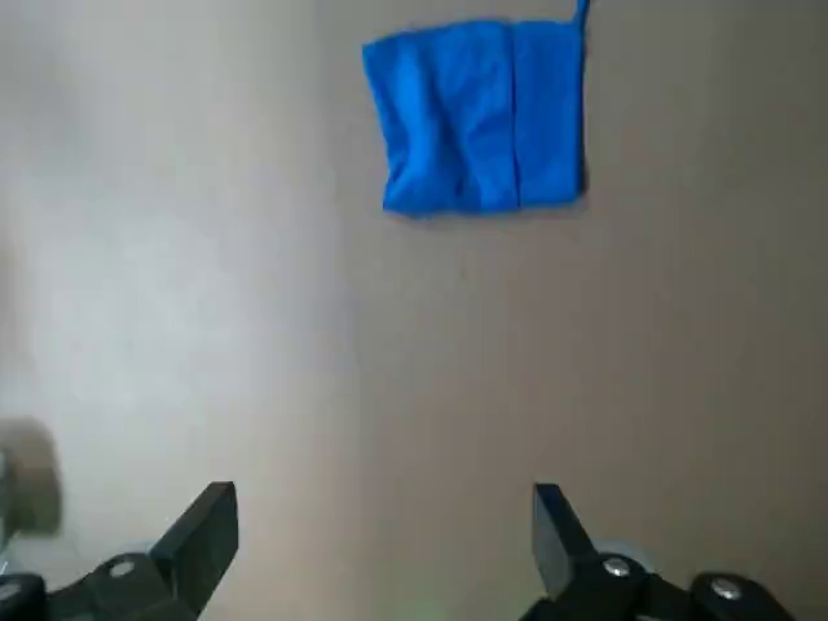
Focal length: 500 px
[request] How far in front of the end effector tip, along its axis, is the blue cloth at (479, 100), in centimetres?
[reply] 27.8 centimeters
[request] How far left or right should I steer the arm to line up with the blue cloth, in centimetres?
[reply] Right 6.0 centimeters
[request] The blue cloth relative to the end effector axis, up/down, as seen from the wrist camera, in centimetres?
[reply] Up 19.8 centimeters
